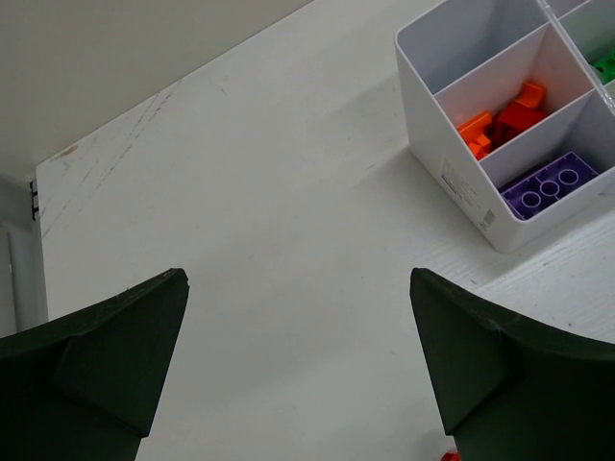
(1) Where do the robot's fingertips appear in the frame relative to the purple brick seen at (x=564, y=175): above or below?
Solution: below
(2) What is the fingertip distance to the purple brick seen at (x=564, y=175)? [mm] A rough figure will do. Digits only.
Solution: 248
